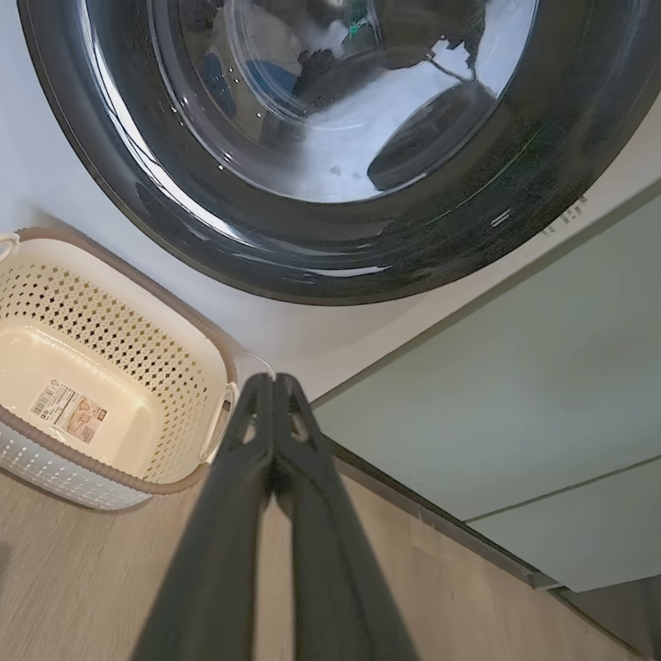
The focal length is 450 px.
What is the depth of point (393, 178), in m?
0.406
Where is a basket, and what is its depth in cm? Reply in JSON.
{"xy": [2, 448], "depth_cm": 40.9}
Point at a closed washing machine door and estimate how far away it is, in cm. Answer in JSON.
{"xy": [166, 226], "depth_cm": 44.3}
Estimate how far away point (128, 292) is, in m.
0.542
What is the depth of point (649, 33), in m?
0.286
